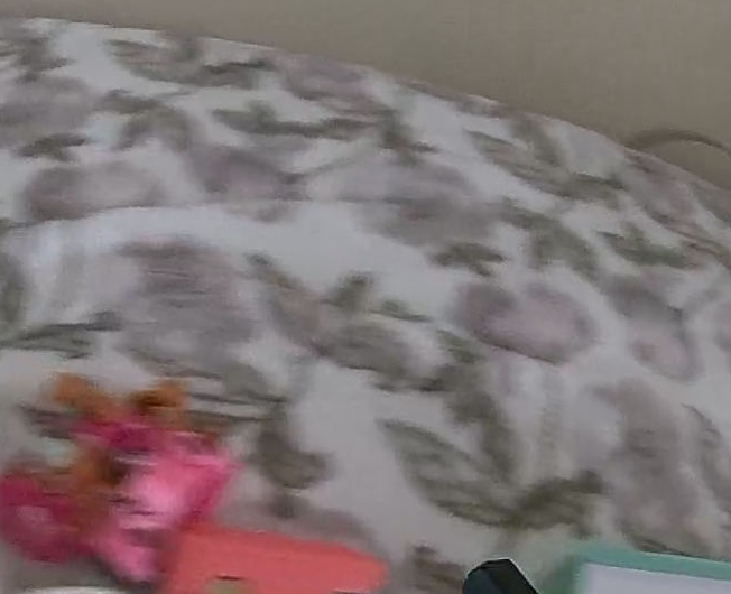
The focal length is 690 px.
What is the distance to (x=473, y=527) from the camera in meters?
0.253

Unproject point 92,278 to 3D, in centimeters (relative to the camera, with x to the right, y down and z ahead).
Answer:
(-11.6, -0.9, 27.8)

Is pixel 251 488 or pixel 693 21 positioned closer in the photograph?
pixel 251 488

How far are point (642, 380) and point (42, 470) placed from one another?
0.263 m

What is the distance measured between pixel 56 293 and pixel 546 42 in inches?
12.74

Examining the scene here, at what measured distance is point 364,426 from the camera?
26.6cm

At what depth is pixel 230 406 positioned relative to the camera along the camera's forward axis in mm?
259

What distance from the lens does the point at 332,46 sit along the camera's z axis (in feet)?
1.372

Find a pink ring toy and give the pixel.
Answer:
(38, 517)

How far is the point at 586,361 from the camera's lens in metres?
0.309

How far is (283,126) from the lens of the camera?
356 mm

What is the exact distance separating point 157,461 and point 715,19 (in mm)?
411

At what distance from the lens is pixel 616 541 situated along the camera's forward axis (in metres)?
0.263

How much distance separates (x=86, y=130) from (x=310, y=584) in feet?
0.827

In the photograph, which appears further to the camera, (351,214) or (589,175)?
(589,175)

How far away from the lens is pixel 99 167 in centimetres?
31.6

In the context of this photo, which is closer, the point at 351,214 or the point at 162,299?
the point at 162,299

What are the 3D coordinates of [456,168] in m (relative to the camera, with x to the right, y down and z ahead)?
(0.050, -0.068, 0.362)
